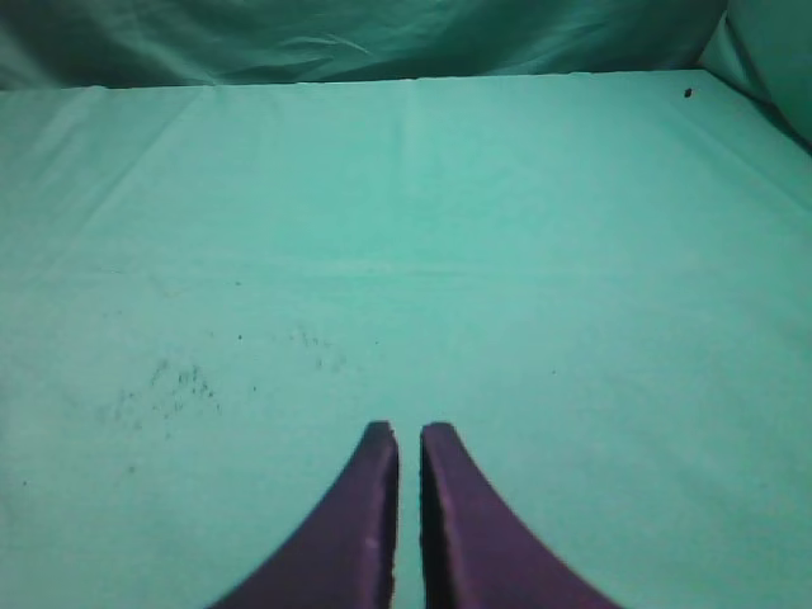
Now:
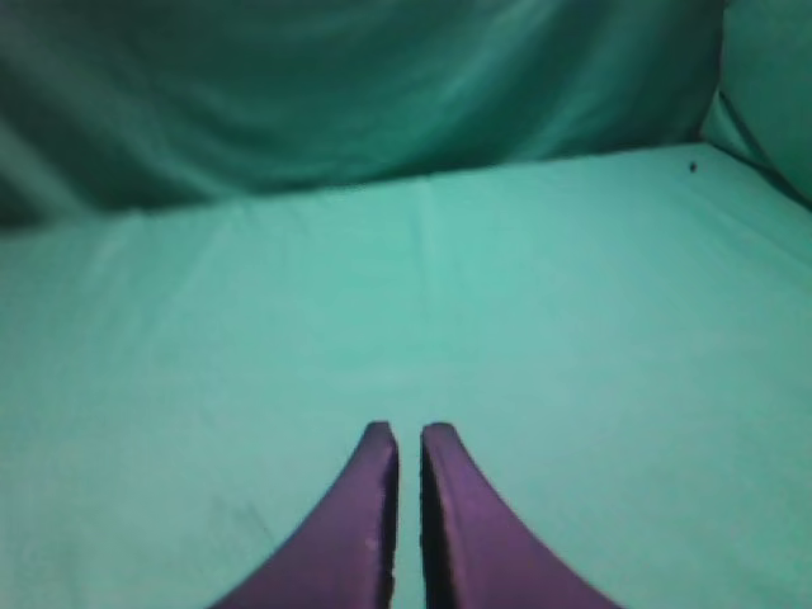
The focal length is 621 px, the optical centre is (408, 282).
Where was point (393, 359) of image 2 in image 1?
[367, 257]
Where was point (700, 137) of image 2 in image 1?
[699, 64]
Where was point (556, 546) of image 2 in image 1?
[519, 443]
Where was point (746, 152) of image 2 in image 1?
[744, 83]
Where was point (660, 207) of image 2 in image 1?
[652, 130]
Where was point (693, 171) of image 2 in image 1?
[688, 98]
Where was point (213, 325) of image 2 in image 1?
[178, 209]
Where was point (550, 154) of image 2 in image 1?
[543, 67]
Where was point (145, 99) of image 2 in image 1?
out of view
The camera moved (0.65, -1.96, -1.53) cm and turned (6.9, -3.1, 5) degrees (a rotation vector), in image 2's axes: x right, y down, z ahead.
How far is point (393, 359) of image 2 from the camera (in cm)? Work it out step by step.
Same point in image 1: (367, 257)
Lens distortion: small
Corrected for the turn = (367, 257) rotated by (-6.9, 3.1, -5) degrees = (402, 334)
Parallax in y = 334 - 359 = -25 px
Pixels from centre = 334 - 282 = 52 px
Depth = (focal length * move down - pixels from centre * move ahead) / parallax = (621 * (-1.96) - 52 * (-1.53)) / (-25) = (-1217.16 - (-79.56)) / (-25) = -1137.6 / (-25) = 45.5 cm
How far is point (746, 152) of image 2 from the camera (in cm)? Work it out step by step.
Same point in image 1: (744, 83)
Lens distortion: small
Corrected for the turn = (744, 83) rotated by (-6.9, 3.1, -5) degrees = (761, 129)
Parallax in y = 129 - 152 = -23 px
Pixels from centre = 129 - 282 = -153 px
Depth = (focal length * move down - pixels from centre * move ahead) / parallax = (621 * (-1.96) - (-153) * (-1.53)) / (-23) = (-1217.16 - 234.09) / (-23) = -1451.25 / (-23) = 63.1 cm
